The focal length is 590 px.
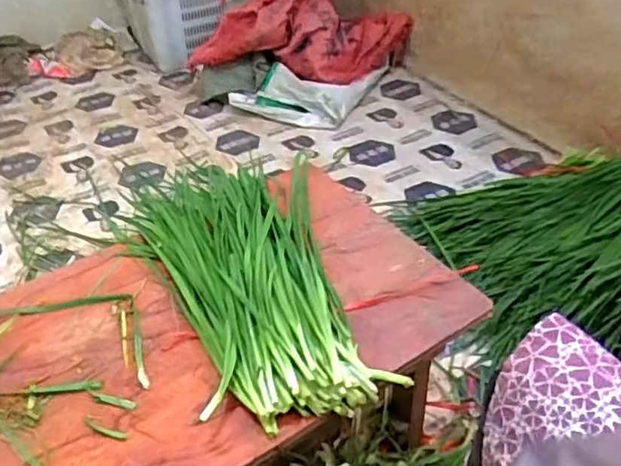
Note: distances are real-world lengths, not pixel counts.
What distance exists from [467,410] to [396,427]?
8.24 inches

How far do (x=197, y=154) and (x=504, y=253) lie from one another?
0.963m

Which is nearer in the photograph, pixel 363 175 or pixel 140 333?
pixel 140 333

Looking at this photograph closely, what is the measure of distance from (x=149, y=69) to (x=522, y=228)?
171.4 centimetres

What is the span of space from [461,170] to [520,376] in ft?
3.754

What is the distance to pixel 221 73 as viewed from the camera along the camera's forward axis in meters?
2.082

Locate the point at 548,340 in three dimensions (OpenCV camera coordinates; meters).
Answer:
(0.201, 0.091, 0.528)

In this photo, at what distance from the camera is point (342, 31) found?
2.069 m

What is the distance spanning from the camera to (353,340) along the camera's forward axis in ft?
2.260

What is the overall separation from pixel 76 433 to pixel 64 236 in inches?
37.08

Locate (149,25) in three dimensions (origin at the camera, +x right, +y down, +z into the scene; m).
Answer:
(-0.644, -0.831, 2.299)

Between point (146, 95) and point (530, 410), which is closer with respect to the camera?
point (530, 410)

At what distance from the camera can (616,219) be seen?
117.1cm

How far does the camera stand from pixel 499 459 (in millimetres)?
521

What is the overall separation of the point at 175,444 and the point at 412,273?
355 millimetres

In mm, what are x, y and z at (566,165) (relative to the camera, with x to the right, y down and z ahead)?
(619, -165, 1496)

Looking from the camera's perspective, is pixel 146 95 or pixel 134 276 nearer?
pixel 134 276

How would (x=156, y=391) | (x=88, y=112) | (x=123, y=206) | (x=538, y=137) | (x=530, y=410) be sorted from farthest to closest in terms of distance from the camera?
(x=88, y=112), (x=538, y=137), (x=123, y=206), (x=156, y=391), (x=530, y=410)

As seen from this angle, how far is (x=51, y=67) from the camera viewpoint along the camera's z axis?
237.3 centimetres

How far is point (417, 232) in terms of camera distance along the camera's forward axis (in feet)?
4.557

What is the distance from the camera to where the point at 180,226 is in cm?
83.1

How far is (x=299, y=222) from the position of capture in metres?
0.853

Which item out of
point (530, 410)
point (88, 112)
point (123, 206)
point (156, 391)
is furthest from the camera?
point (88, 112)
